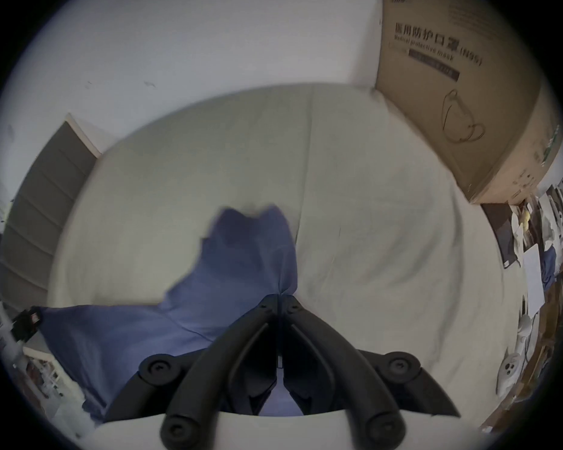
From where the picture was taken, the surface at (341, 154) is about 28.5 centimetres away.
The estimated depth of the surface at (143, 236) from the camera is 24.5 centimetres.
In the real scene, the surface at (256, 278) and the surface at (179, 118) are separated by 61.9 centimetres, point to point.
The segment joining the surface at (274, 202) and the surface at (222, 306) has a length of 15.7 centimetres.
Of the pair the surface at (274, 202) and the surface at (222, 306), the one farther out is the surface at (274, 202).
The estimated depth of the surface at (179, 118) from the camera is 46.6 centimetres.
